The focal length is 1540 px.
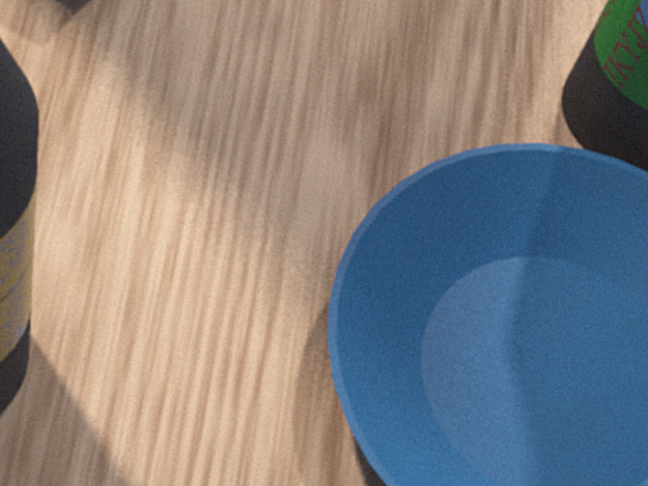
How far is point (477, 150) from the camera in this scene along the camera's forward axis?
55.8 cm

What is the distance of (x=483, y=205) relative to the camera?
55.9 centimetres

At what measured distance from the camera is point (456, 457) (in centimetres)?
51.7

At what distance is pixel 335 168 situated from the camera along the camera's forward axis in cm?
57.2

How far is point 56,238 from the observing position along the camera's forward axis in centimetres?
53.6

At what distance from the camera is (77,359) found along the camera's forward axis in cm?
51.5

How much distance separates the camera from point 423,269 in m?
0.546

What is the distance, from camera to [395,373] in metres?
0.524

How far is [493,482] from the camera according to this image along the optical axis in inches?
20.30
